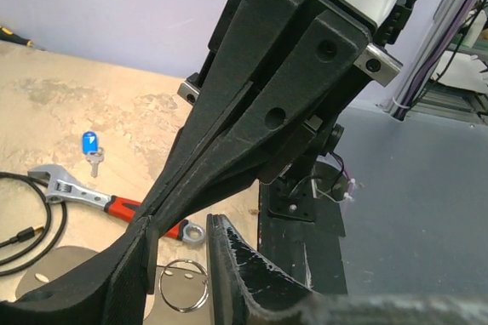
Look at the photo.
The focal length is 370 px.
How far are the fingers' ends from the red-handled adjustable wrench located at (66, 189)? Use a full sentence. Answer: The red-handled adjustable wrench located at (66, 189) is located 15.1 in from the end effector's fingertips.
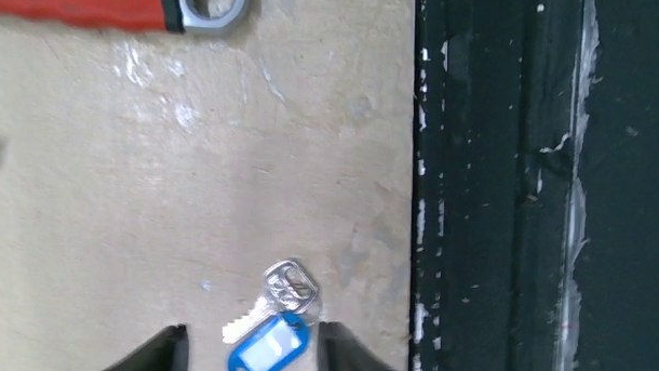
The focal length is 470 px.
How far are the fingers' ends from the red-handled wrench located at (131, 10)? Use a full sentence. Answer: The red-handled wrench located at (131, 10) is located 6.0 in from the end effector's fingertips.
